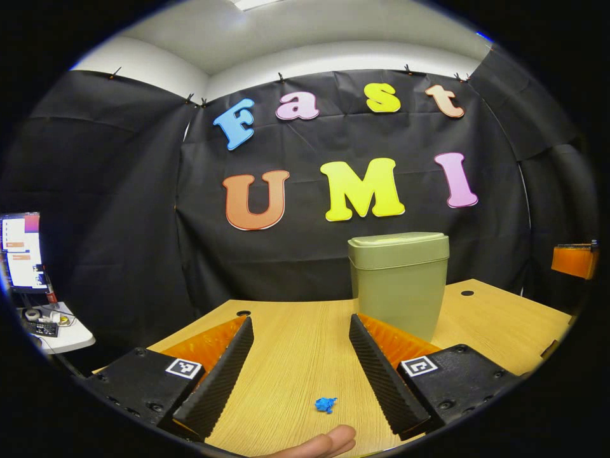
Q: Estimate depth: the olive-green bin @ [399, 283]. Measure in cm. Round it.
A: 32
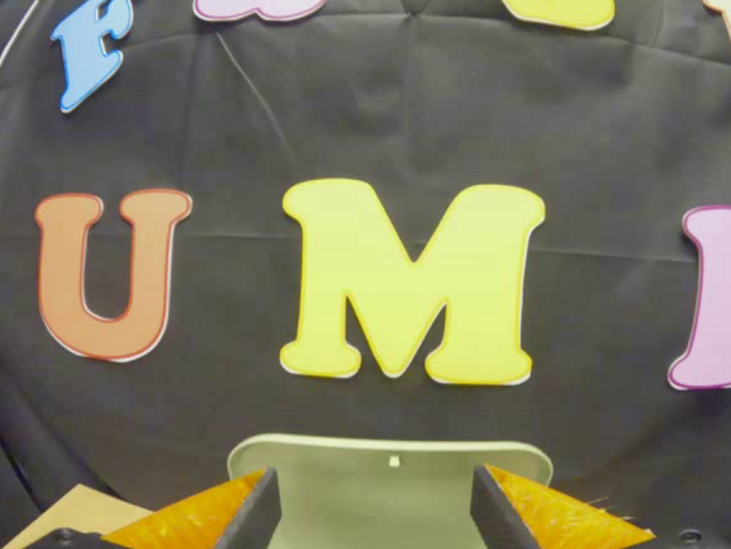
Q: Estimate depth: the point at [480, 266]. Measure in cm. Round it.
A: 52
